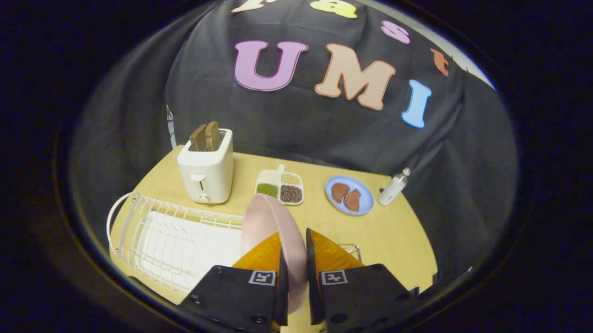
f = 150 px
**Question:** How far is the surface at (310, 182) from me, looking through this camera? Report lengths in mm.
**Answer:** The camera is 581mm from the surface at (310, 182).

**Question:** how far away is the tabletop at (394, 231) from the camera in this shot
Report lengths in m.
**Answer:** That's 0.437m.

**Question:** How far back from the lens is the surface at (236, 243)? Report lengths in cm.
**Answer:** Looks like 28.8cm.

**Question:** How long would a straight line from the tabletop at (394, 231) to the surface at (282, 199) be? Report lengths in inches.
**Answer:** 16.9in or so.

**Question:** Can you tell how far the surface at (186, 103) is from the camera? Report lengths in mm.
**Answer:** About 500mm.

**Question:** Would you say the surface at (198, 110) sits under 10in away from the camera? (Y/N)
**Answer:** N

